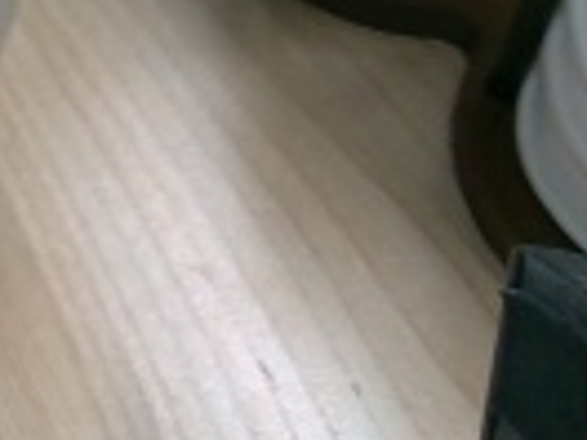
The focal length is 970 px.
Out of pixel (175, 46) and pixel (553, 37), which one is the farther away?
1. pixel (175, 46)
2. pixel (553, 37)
1. pixel (175, 46)
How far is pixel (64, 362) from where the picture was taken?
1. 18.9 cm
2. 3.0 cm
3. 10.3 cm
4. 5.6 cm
1. 18.9 cm
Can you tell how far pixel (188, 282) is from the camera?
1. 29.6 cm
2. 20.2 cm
2. 20.2 cm
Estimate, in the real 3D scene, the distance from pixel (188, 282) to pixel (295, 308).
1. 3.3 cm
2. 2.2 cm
2. 2.2 cm
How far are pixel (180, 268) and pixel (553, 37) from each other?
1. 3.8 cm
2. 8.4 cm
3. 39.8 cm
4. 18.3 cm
2. 8.4 cm
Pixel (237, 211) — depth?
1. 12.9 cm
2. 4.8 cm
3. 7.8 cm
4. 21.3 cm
4. 21.3 cm
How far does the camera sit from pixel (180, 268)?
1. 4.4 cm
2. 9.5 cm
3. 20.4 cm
3. 20.4 cm
